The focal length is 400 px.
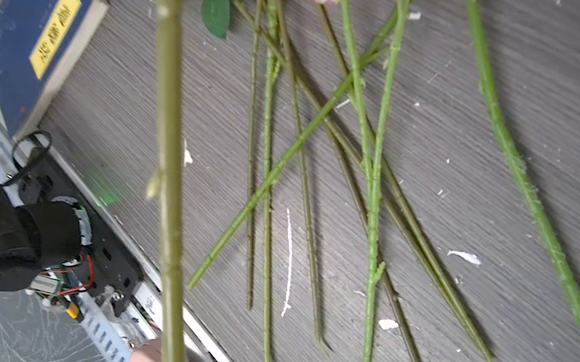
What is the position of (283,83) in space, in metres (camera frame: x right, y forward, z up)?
(-0.008, 0.304, 0.064)

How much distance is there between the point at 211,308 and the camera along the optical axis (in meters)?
0.336

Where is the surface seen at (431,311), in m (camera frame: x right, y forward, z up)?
(0.083, 0.278, -0.078)

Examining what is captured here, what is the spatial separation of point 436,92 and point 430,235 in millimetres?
79

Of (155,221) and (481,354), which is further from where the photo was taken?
(155,221)

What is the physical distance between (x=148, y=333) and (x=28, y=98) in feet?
0.882

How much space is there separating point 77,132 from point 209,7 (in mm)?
192

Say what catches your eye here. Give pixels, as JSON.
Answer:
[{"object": "green stem", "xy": [170, 172]}]

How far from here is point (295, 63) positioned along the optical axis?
0.300 m

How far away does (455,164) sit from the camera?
10.70 inches

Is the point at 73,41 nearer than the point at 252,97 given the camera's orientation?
No

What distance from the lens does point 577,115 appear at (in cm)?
25.3

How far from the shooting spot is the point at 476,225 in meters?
0.269

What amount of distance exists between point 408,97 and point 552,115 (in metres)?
0.067

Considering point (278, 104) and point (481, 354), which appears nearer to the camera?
point (481, 354)

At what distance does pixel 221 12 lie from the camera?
0.295 m

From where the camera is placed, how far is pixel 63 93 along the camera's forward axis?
38.8cm

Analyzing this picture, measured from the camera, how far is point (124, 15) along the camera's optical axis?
35.2 centimetres
